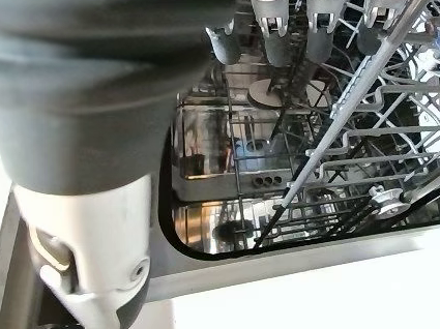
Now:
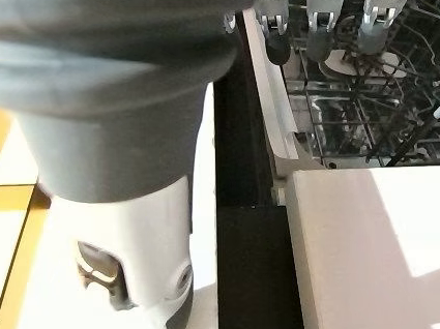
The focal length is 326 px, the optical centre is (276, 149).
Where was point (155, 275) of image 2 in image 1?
on the gripper
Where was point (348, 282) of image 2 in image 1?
out of view
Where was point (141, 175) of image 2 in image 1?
on the gripper
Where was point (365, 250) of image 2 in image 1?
out of view
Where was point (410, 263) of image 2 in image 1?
out of view
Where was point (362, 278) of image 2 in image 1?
out of view
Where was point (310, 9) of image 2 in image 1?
on the gripper
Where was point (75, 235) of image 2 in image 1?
on the gripper
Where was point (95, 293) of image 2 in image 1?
on the gripper
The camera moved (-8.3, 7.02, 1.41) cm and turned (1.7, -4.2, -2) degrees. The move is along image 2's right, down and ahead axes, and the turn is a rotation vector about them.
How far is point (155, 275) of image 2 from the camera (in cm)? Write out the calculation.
Same point in image 1: it moves with the camera, so can't triangulate
Depth by eye ≈ 7.7 cm
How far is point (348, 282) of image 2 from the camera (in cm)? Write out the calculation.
Same point in image 1: out of view, so can't triangulate
Depth by eye ≈ 12.3 cm
